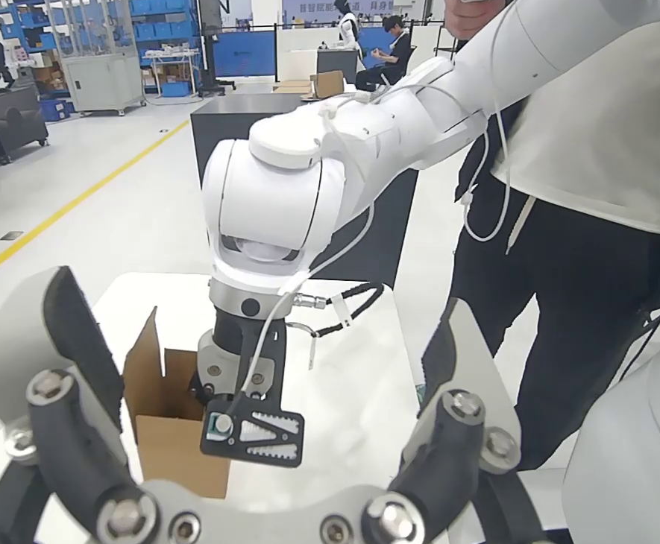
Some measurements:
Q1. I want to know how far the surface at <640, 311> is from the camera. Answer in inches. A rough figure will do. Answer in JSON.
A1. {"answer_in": 27}

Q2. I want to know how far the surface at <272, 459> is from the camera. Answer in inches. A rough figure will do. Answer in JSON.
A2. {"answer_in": 9}

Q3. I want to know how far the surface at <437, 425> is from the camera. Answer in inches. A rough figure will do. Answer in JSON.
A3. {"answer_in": 3}

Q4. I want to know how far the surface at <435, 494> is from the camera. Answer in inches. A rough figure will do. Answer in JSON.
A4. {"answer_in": 3}

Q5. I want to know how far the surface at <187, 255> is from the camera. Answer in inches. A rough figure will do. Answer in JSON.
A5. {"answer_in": 78}

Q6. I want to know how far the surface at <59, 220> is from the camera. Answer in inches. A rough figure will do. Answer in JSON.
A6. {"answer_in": 87}

